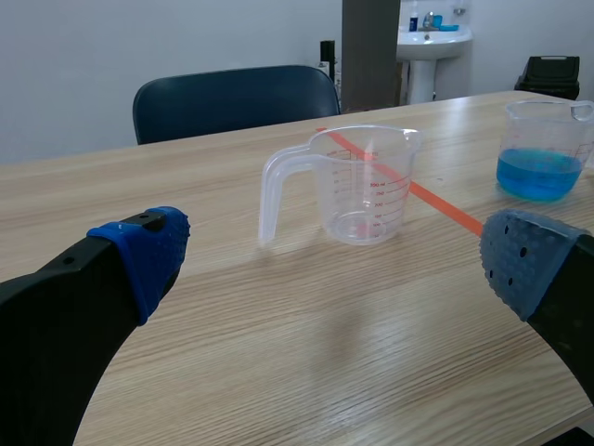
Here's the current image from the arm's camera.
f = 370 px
> Which is farther away in this picture, the surface at [145, 419] or the surface at [496, 74]?
The surface at [496, 74]
> Which is closer to the camera if you compare the surface at [119, 168] and the surface at [471, 130]?
The surface at [119, 168]
> camera to the surface at [514, 423] distance pls
0.181 m
